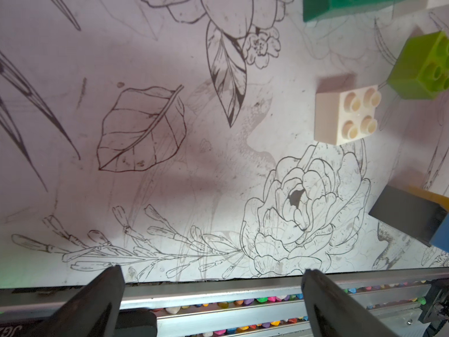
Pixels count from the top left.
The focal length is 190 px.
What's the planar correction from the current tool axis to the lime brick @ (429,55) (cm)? right: 15 and up: 9
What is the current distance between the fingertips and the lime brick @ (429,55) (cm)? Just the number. 20
